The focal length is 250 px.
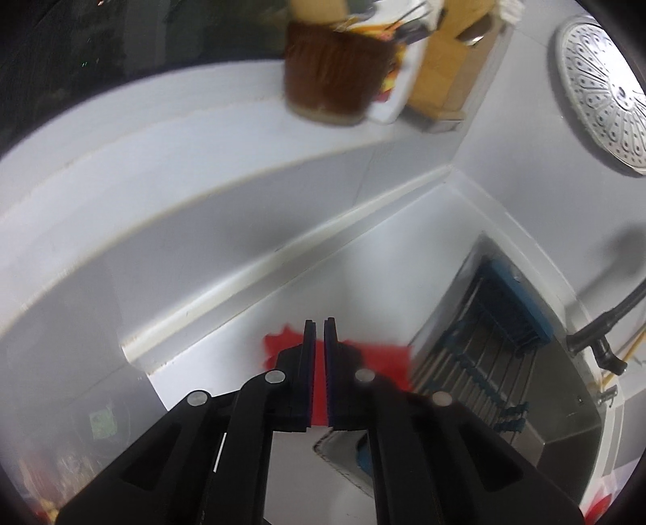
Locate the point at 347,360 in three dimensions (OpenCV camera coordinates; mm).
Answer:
(11, 35, 91)

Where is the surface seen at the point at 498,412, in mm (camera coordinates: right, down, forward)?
(284, 226, 267)

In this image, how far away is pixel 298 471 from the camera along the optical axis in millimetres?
144

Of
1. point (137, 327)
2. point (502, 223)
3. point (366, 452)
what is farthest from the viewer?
point (502, 223)

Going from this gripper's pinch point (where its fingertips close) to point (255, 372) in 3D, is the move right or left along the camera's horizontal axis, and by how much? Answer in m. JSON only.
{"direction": "left", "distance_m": 0.052}

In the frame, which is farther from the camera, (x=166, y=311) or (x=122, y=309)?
(x=166, y=311)

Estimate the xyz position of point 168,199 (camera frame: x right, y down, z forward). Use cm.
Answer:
(-8.2, -3.8, 11.2)

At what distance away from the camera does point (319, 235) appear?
0.781ft

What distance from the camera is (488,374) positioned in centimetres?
31.0

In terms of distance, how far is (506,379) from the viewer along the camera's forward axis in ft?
1.001

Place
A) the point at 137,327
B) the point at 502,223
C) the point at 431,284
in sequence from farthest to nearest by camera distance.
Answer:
the point at 502,223 > the point at 431,284 > the point at 137,327

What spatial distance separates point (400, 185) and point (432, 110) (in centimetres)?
12.0

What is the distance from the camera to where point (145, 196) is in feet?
0.361

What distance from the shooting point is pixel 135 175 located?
0.118m

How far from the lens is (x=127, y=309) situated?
120 mm

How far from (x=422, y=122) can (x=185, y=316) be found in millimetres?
337

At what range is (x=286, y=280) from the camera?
0.234 m

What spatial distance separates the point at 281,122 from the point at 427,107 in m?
0.178

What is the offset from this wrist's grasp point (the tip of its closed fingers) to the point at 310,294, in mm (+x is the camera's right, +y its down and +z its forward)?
(-9, -11, 110)

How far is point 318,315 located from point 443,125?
302 mm

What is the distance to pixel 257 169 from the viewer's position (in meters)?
0.141

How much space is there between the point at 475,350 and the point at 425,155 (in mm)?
318

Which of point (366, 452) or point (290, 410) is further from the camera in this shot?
point (366, 452)

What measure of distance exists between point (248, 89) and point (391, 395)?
27.8 cm

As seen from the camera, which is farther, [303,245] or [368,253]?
[368,253]

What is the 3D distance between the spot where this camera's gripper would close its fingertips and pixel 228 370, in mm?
101

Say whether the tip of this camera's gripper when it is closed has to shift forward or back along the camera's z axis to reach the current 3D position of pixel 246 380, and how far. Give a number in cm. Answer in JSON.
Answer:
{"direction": "forward", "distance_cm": 4.9}
